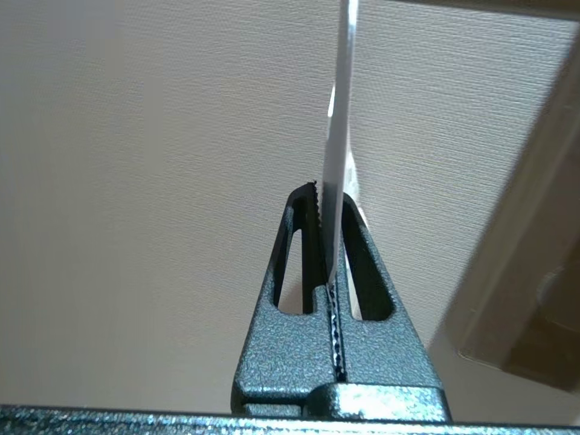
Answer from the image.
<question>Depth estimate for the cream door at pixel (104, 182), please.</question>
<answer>The cream door at pixel (104, 182) sits about 20.8 cm away.</answer>
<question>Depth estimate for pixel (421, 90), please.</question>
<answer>Pixel (421, 90) sits about 14.3 cm away.</answer>
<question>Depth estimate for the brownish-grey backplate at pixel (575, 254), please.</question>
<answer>The brownish-grey backplate at pixel (575, 254) sits about 14.1 cm away.</answer>
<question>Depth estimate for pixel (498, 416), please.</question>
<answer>Pixel (498, 416) sits about 20.4 cm away.</answer>
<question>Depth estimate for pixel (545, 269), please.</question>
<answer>Pixel (545, 269) sits about 14.7 cm away.</answer>
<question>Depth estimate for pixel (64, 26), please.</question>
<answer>Pixel (64, 26) sits about 17.1 cm away.</answer>
